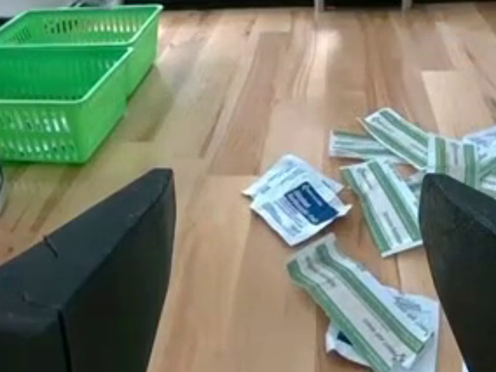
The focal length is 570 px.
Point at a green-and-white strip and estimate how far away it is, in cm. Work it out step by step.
Position in the image: (336, 282)
Edges: (300, 249), (412, 362)
Span in the image = √((412 - 300)² + (362 - 249)²) = 159 px
Physical span ≈ 8.7 cm
Distance from the camera = focal length × physical span / span in the image = 570 × 8.7 / 159 = 31.2 cm
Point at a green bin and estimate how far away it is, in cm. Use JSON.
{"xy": [49, 74], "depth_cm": 52.2}
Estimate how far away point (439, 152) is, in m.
0.41
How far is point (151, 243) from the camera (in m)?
0.09
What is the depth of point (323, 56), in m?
0.59
